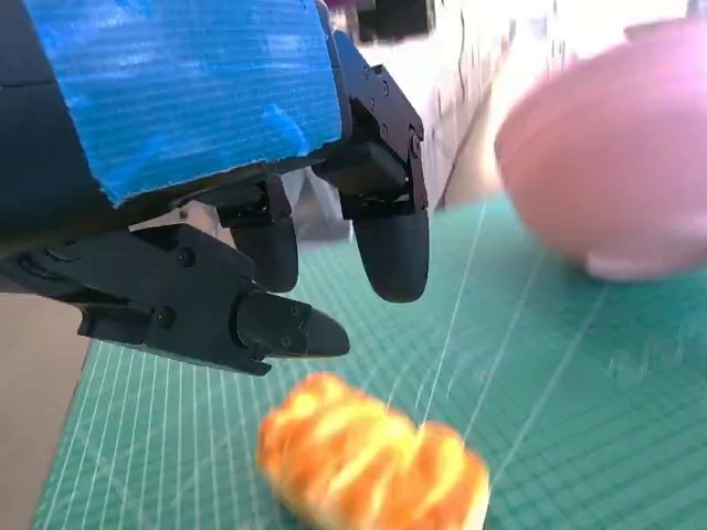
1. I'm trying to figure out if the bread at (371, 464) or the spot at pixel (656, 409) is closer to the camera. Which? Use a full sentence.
Measured from the camera, the closer of the bread at (371, 464) and the spot at pixel (656, 409) is the bread at (371, 464).
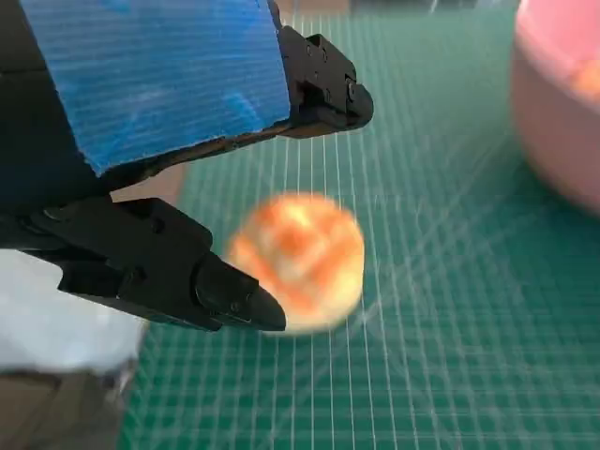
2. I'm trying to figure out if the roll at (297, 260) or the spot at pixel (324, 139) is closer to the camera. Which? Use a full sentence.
Measured from the camera, the closer of the roll at (297, 260) and the spot at pixel (324, 139) is the roll at (297, 260).
